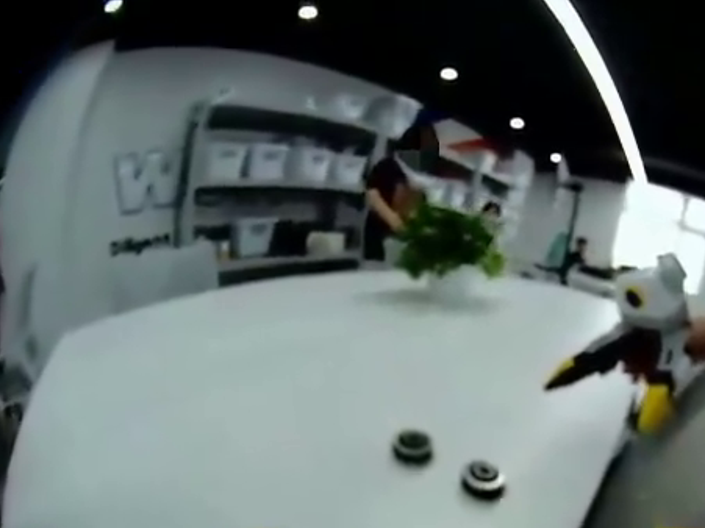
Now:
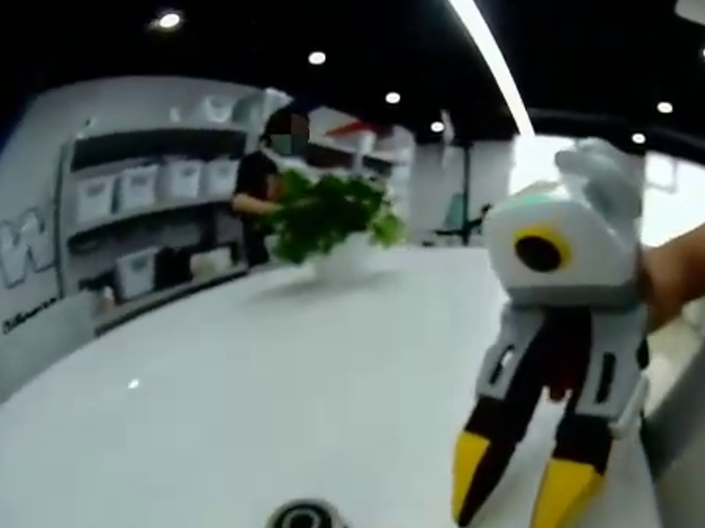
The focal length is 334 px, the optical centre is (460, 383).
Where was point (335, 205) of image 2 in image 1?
[454, 241]
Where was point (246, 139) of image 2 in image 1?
[375, 140]
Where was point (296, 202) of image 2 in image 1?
[422, 229]
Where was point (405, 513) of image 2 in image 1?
[462, 450]
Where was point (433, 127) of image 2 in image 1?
[552, 157]
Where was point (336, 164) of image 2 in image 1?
[457, 177]
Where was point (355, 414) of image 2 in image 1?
[447, 399]
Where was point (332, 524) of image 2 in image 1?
[428, 441]
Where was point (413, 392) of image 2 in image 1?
[484, 396]
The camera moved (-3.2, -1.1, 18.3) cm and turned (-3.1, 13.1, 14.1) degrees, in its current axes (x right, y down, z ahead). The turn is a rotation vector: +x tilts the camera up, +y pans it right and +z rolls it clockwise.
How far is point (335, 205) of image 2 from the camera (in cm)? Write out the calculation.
Match in image 1: (454, 241)
Lens distortion: too large to triangulate
Estimated depth ≈ 61.8 cm
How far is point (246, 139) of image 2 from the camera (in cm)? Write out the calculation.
Match in image 1: (375, 140)
Lens distortion: too large to triangulate
Estimated depth ≈ 150.5 cm
